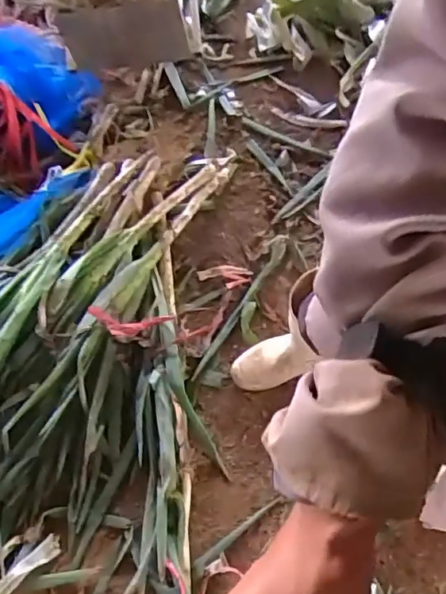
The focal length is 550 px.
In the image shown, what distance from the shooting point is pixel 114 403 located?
4.168 feet

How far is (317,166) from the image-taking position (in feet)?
5.01

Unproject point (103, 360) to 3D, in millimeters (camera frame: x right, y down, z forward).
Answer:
(-274, 149, 1260)

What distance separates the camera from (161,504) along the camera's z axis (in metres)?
1.17

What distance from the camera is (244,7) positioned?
1849 millimetres

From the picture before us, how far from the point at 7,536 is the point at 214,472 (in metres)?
0.50

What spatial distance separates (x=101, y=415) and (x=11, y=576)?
40.8 cm

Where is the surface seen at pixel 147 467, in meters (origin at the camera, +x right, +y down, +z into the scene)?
(-0.177, 0.400, 1.247)

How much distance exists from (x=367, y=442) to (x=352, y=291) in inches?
3.19

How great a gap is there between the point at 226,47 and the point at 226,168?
489 millimetres

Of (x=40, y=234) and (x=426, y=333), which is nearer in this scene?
(x=426, y=333)

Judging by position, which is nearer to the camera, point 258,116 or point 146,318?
point 146,318

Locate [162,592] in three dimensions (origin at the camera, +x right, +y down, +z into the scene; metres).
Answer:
(-0.133, 0.642, 1.130)

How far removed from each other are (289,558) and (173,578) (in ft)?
3.34

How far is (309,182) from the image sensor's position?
4.972 feet

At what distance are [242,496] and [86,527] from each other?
0.36 meters

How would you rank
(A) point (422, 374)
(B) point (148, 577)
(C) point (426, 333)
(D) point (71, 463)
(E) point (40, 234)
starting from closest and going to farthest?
(C) point (426, 333), (A) point (422, 374), (B) point (148, 577), (D) point (71, 463), (E) point (40, 234)

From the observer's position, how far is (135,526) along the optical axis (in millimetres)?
1212

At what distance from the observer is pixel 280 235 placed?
1.44 m

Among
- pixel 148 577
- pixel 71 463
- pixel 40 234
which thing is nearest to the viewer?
pixel 148 577

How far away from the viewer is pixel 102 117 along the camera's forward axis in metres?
1.64

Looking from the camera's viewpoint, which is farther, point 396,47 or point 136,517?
point 136,517

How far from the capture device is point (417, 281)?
0.27 metres
